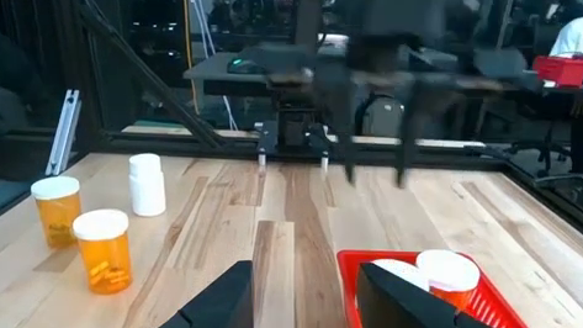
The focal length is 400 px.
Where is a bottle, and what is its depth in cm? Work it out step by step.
Pixel: (147, 178)
Endpoints: (144, 155), (149, 216)
Apparent size = sqrt((149 - 144)^2 + (216 - 155)^2) = 61 px
True size: about 7.6 cm
Distance = focal length * true size / apparent size = 400 * 7.6 / 61 = 49.8 cm
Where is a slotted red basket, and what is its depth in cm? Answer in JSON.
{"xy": [489, 307], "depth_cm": 29.2}
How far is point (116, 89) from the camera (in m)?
0.72
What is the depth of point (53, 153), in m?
0.62
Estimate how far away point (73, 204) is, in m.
0.42
